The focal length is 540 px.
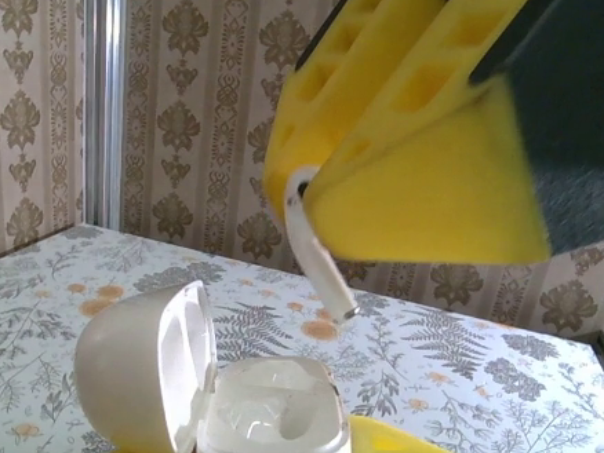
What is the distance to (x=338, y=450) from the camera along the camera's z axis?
6.3cm

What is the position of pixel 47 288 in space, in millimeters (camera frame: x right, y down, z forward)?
(-284, 69, 580)

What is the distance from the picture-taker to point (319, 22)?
0.690 meters

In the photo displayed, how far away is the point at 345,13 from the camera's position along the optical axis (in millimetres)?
130

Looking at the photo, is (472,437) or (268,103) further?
(268,103)

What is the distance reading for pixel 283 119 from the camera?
122 mm

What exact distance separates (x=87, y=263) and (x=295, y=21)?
0.406 m

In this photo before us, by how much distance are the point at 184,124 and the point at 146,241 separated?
17.7 centimetres

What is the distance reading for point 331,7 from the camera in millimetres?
682

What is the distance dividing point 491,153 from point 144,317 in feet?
0.184

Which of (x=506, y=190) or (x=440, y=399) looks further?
(x=440, y=399)

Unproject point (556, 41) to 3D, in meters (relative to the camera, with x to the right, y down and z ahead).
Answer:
(0.037, -0.027, 0.081)

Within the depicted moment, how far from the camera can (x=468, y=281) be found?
28.60 inches

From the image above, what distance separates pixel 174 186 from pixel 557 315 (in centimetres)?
56.0

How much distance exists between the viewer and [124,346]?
0.214ft

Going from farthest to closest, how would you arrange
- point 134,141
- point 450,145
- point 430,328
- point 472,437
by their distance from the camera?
1. point 134,141
2. point 430,328
3. point 472,437
4. point 450,145

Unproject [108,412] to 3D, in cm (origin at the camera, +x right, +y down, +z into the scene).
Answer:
(-2.4, 2.3, 6.5)

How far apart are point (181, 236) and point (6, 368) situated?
0.405 m

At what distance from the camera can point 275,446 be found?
0.063m

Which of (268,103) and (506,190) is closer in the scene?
(506,190)

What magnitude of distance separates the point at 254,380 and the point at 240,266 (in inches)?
25.37

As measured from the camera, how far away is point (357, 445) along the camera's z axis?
0.248 feet

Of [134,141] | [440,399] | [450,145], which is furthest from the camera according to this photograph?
[134,141]
